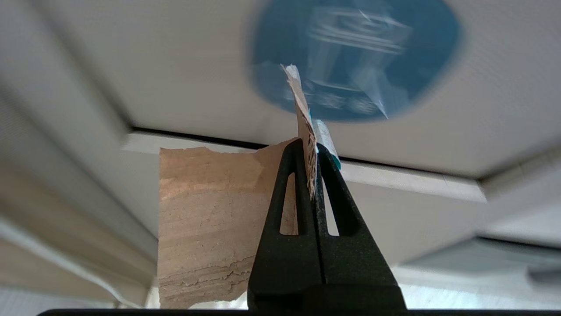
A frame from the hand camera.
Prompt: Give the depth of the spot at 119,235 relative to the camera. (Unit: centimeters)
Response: 42.3

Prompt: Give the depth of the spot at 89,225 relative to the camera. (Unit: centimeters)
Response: 34.6

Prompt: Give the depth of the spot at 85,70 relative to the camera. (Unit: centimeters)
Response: 17.6

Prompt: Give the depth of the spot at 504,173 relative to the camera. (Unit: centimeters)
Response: 22.1

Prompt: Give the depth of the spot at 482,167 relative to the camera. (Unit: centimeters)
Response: 22.1

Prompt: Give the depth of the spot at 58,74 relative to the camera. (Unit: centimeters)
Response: 17.3

